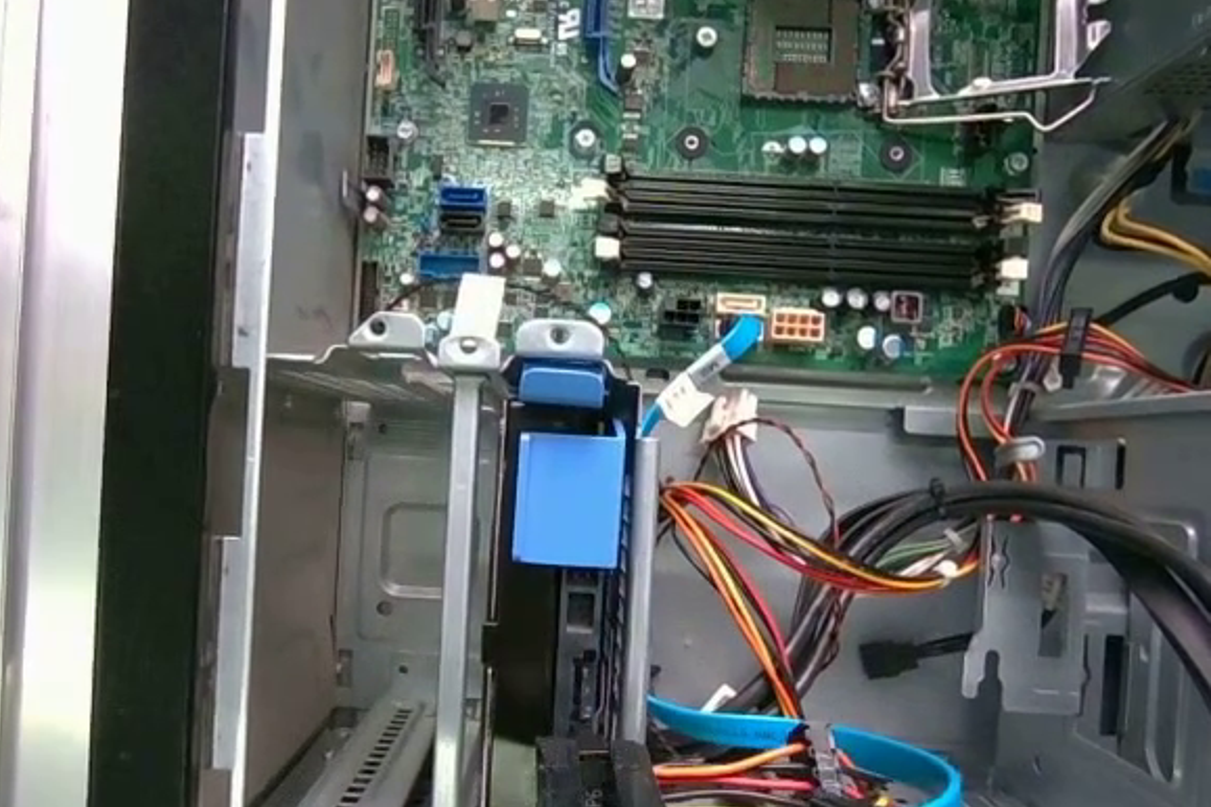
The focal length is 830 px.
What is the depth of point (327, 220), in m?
0.27
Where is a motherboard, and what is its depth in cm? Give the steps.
Pixel: (632, 132)
Edges: (364, 162), (1032, 162)
Span in pixels = 1032 - 364 = 668 px
True span ≈ 24.0 cm
Distance = focal length * true span / span in pixels = 830 * 24.0 / 668 = 29.8 cm
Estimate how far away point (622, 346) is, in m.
0.30
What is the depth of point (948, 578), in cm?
25.4
